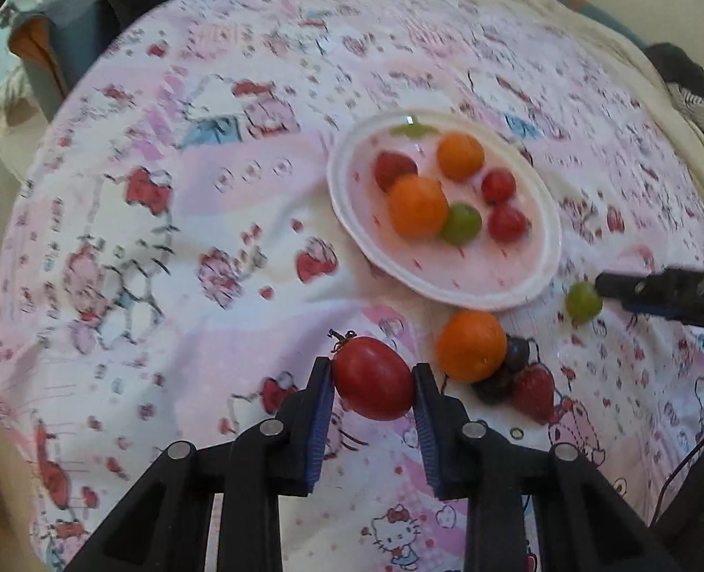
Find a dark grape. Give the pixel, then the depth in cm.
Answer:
(516, 350), 18.0 cm

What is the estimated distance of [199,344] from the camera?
0.157 m

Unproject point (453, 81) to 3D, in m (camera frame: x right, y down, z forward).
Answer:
(0.117, -0.247, 0.302)

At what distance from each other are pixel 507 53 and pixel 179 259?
0.568m

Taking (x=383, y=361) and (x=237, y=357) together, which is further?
(x=237, y=357)

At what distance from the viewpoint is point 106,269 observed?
0.542 feet

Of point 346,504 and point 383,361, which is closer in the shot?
point 383,361

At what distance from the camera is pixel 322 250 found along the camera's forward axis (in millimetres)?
200

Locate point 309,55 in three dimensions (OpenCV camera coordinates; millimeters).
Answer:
(-56, -276, 298)

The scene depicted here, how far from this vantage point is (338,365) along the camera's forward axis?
0.357 feet

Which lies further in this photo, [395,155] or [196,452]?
[395,155]

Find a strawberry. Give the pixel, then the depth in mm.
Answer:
(533, 391), 158 mm

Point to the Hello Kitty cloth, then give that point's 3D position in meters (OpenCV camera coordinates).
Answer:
(166, 269), at (-0.125, -0.011, 0.183)

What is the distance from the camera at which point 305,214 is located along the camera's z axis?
211 millimetres

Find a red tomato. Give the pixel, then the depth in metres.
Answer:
(373, 383), 0.103 metres

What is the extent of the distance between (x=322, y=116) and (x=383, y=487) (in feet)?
0.910

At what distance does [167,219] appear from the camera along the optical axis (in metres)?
0.183

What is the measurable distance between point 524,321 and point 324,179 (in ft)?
0.592

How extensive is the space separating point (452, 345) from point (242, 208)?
164 millimetres

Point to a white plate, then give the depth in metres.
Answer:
(542, 280), 0.198 metres

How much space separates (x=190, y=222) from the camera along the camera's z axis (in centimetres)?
19.0

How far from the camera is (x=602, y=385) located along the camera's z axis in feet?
0.568
